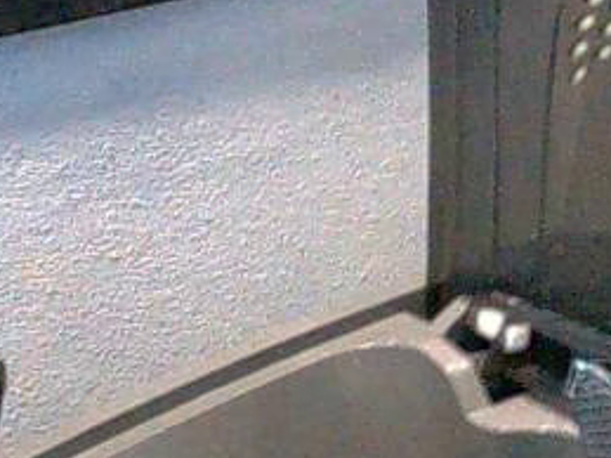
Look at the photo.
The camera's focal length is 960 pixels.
the spot at pixel x=602, y=286 depth estimate: 37 cm
Euclidean distance the spot at pixel x=244, y=390 to the spot at pixel x=286, y=74: 27 cm
deeper of the spot at pixel x=286, y=74 and the spot at pixel x=244, y=390: The spot at pixel x=286, y=74
the spot at pixel x=489, y=201 to the spot at pixel x=156, y=452 straight line: 17 cm
dist the spot at pixel x=390, y=447 to the spot at pixel x=602, y=286: 11 cm
viewer distance to the spot at pixel x=489, y=201: 40 cm
the spot at pixel x=192, y=452 camera range: 37 cm
